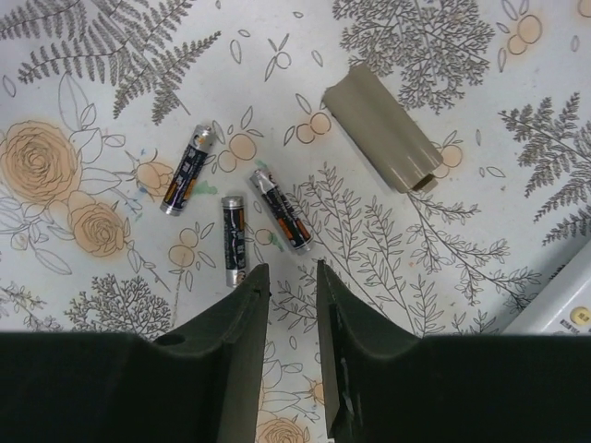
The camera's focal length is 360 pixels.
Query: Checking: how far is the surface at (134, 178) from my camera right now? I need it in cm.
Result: Approximately 17.0 cm
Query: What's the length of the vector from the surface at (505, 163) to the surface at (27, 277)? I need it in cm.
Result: Approximately 23.9 cm
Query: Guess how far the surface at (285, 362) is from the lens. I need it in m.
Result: Approximately 0.187 m
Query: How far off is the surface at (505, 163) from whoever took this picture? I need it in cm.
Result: Approximately 16.3 cm
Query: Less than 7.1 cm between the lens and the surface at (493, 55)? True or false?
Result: False
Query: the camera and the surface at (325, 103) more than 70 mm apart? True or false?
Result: True
